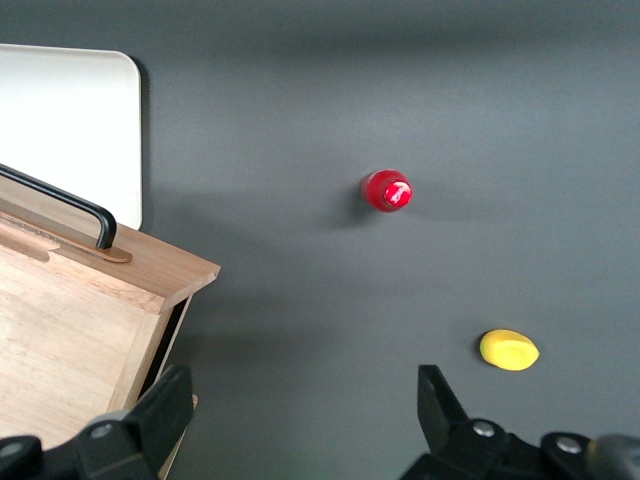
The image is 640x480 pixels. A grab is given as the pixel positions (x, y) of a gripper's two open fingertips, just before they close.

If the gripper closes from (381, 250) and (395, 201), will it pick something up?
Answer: No

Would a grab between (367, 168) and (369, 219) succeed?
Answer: No

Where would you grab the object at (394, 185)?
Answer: [[384, 218], [393, 168]]

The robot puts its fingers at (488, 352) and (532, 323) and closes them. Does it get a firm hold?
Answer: No

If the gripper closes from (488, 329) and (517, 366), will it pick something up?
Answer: Yes

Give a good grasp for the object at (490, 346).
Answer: [[505, 374], [516, 321]]

